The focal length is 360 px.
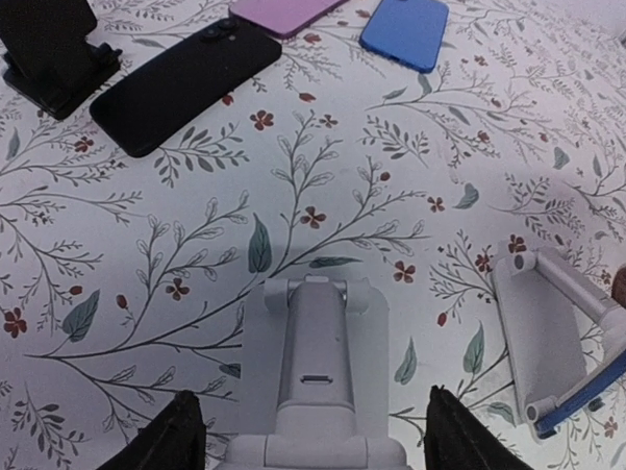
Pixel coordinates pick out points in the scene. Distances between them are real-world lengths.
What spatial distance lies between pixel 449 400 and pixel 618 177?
362 millimetres

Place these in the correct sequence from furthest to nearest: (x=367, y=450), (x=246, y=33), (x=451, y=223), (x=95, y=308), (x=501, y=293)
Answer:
1. (x=246, y=33)
2. (x=451, y=223)
3. (x=501, y=293)
4. (x=95, y=308)
5. (x=367, y=450)

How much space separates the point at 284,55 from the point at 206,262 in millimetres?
177

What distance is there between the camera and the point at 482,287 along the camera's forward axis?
206 millimetres

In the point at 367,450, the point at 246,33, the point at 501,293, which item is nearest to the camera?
the point at 367,450

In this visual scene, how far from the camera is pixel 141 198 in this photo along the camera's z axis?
198mm

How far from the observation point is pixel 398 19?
0.971 feet

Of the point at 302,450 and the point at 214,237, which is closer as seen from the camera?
the point at 302,450

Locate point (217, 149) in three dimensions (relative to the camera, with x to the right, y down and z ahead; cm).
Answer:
(-6.1, -5.5, 21.8)

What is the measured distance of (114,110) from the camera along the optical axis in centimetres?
21.3

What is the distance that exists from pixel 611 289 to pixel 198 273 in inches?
12.40

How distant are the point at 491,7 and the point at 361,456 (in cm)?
50.8

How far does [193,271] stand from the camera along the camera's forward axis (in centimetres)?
18.6

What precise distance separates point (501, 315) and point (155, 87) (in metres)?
0.280

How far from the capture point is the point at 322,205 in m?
0.212

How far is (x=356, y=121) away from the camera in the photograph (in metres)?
0.242

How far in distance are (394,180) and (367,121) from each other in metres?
0.051

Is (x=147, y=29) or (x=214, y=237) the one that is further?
(x=147, y=29)

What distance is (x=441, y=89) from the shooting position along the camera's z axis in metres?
0.271

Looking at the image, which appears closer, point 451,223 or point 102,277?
point 102,277

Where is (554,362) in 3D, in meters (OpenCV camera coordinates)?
(0.156, 0.082, 0.183)

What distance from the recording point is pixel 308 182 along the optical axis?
8.55 inches

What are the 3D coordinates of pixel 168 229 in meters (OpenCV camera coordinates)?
(-0.083, -0.003, 0.193)
